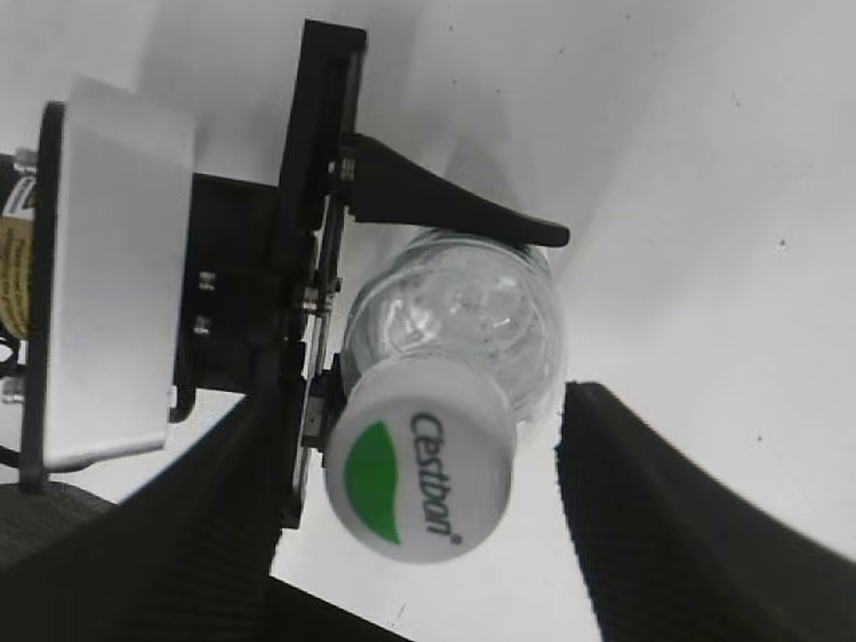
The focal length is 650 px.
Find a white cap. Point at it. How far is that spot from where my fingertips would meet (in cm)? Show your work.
Where the fingertips would meet: at (425, 434), depth: about 12.1 cm
White cap: at (420, 448), depth: about 10.2 cm
Forward = object depth - fingertip depth = 10.2 - 12.1 = -1.9 cm
Right of the fingertips: about -0.1 cm
Down from the fingertips: about -0.2 cm
Straight-line distance = sqrt(forward^2 + right^2 + down^2) = sqrt((-1.9)^2 + (-0.1)^2 + (-0.2)^2) = 1.9 cm
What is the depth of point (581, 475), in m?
0.105
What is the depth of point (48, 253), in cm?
11.6
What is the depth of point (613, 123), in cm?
25.0
